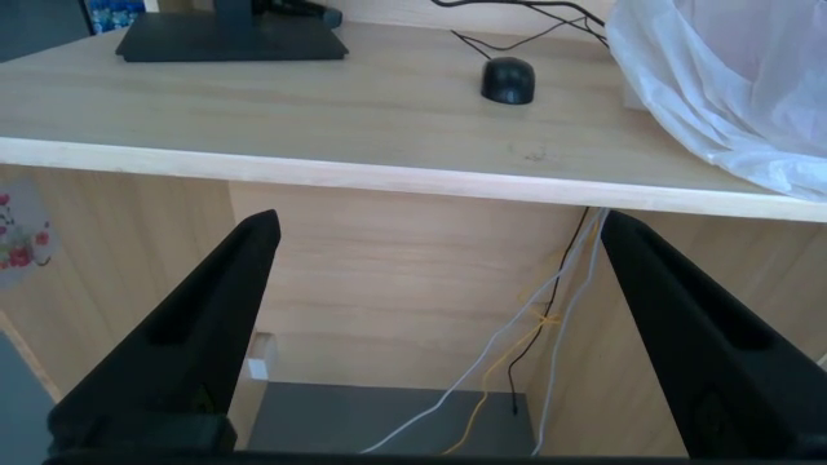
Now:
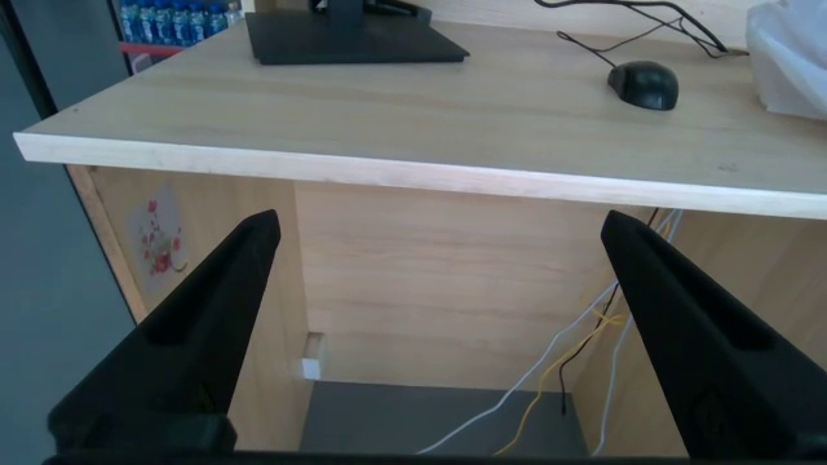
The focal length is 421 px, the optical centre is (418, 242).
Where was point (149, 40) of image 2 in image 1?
hidden
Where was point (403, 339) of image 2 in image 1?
[351, 338]
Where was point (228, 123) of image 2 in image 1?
[39, 117]
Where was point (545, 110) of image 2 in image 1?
[389, 104]
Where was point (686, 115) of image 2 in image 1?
[539, 109]
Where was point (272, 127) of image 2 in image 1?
[82, 120]
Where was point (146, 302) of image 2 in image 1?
[9, 295]
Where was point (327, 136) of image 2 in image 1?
[131, 129]
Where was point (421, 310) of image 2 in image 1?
[365, 309]
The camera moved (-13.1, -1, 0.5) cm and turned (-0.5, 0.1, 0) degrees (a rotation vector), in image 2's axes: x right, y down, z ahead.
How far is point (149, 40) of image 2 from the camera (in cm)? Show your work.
Match in image 1: hidden, so can't triangulate
Depth: about 151.1 cm
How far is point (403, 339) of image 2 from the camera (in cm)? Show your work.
Match in image 1: (351, 338)
Lens distortion: small
With the camera's turn undone = (351, 338) rotated by (0.5, -0.1, 0) degrees = (350, 334)
Parallax in x = 350 - 403 = -53 px
Pixels from centre = 350 - 418 = -68 px
Depth = (focal length * move right - pixels from centre * move ahead) / parallax = (421 * (-13.1) - (-68) * 0.5) / (-53) = (-5515.1 - (-34)) / (-53) = -5481.1 / (-53) = 103.4 cm
